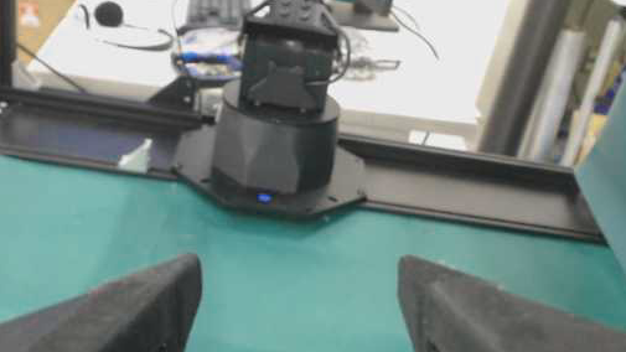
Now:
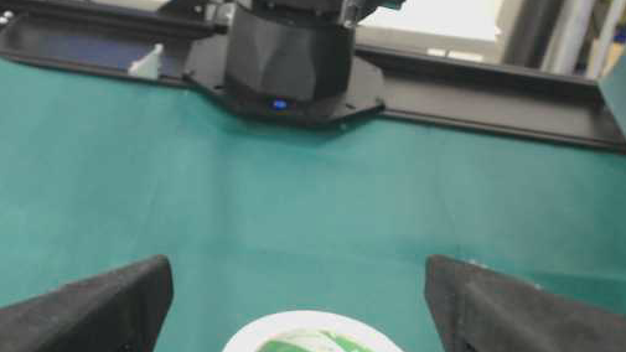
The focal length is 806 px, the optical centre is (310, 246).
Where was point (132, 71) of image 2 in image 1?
[122, 164]
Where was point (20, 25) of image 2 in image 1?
[14, 115]
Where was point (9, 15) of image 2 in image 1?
[3, 105]
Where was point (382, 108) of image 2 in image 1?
[364, 199]
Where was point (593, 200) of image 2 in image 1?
[568, 292]
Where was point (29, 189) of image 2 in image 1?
[19, 288]
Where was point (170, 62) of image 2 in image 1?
[159, 155]
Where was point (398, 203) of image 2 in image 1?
[379, 298]
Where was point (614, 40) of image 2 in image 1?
[594, 111]
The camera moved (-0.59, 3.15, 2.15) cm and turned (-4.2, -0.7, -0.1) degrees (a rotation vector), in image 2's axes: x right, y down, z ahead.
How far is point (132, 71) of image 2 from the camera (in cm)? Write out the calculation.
In image 1: (122, 164)
Lens distortion: small
With the camera's turn undone = (122, 164) rotated by (4.2, 0.7, 0.1) degrees = (131, 104)
Parallax in y = 104 - 71 = 33 px
Pixels from centre = 104 - 246 = -142 px
Depth = (focal length * move down - pixels from centre * move ahead) / parallax = (806 * 3.15 - (-142) * 2.15) / 33 = (2538.9 - (-305.3)) / 33 = 2844.2 / 33 = 86.2 cm
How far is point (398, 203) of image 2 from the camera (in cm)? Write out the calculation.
In image 1: (379, 298)
Lens distortion: small
With the camera's turn undone = (379, 298) rotated by (4.2, 0.7, 0.1) degrees = (389, 239)
Parallax in y = 239 - 203 = 36 px
Pixels from centre = 239 - 246 = -7 px
Depth = (focal length * move down - pixels from centre * move ahead) / parallax = (806 * 3.15 - (-7) * 2.15) / 36 = (2538.9 - (-15.05)) / 36 = 2553.95 / 36 = 70.9 cm
